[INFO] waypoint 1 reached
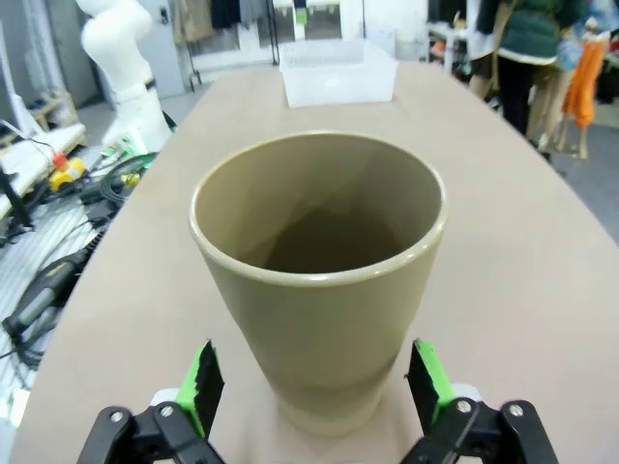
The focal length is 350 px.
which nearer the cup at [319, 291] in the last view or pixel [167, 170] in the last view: cup at [319, 291] in the last view
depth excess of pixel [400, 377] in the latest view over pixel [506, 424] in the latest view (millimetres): 146
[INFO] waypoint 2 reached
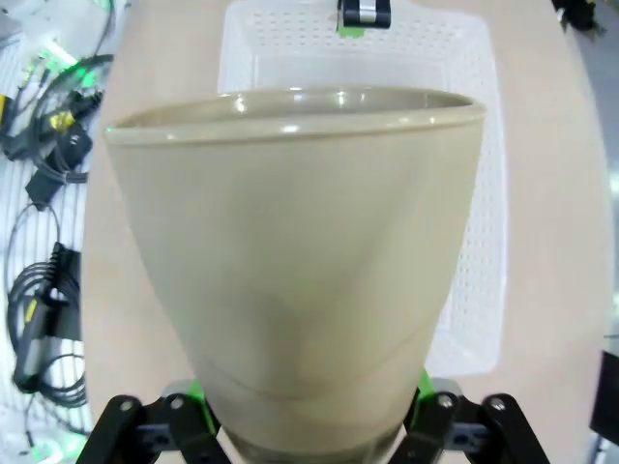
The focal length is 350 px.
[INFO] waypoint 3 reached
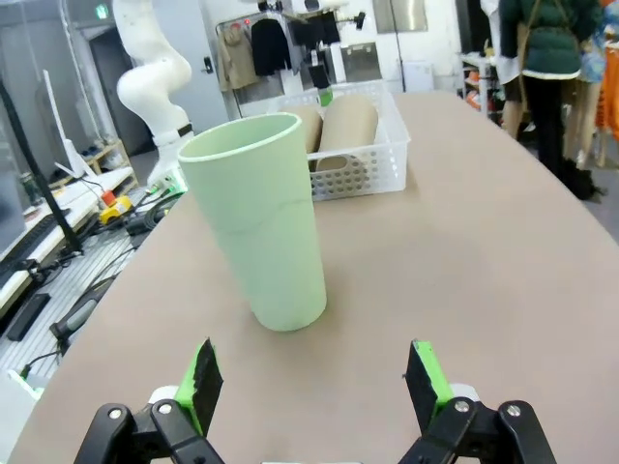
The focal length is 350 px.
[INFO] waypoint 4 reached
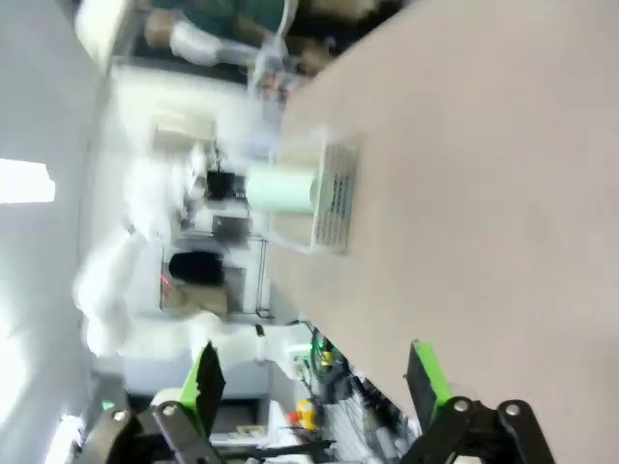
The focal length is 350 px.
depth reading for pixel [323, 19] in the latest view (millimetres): 1857
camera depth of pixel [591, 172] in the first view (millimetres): 1945
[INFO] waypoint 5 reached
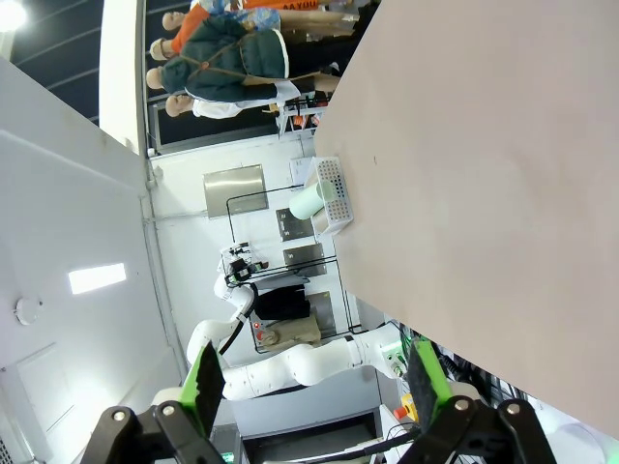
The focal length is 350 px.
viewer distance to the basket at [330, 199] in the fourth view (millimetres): 590
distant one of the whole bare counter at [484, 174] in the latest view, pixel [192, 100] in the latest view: pixel [192, 100] in the latest view
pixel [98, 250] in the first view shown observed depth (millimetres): 344
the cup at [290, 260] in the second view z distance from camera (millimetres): 53
